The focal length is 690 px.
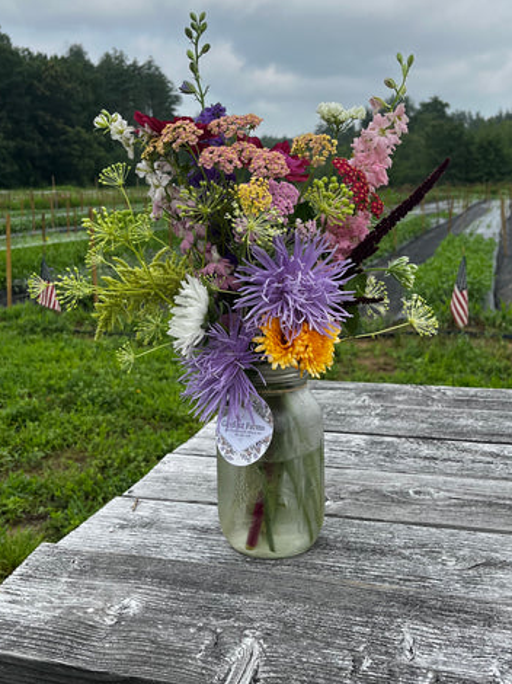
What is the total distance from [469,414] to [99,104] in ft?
202

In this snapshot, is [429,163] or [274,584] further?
[429,163]

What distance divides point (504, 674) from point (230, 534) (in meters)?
0.46

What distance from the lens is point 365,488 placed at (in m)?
1.38

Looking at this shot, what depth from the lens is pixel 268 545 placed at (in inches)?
44.1

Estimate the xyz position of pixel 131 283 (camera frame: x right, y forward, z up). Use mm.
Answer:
(-188, 1030, 90)

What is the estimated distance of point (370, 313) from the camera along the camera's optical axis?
1.23 metres

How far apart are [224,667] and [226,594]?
6.0 inches

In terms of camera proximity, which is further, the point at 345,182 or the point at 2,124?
the point at 2,124

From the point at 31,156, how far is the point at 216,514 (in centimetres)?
5344

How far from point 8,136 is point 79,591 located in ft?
177

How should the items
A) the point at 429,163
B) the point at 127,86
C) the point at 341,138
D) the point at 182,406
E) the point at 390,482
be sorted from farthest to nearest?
1. the point at 127,86
2. the point at 429,163
3. the point at 182,406
4. the point at 390,482
5. the point at 341,138

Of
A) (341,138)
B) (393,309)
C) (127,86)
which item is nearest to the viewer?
(341,138)

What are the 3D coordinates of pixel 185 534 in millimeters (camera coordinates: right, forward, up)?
(-123, 1216, -334)

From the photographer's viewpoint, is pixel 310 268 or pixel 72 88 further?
pixel 72 88

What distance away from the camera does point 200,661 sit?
90 centimetres

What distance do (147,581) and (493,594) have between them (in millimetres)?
513

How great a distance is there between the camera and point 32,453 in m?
3.49

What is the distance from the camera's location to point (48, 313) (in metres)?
6.58

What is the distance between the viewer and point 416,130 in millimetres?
52057

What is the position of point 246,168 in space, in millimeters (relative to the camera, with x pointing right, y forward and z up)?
(-14, 966, 248)

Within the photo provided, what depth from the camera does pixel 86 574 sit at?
111 cm

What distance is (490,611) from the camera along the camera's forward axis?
97 cm
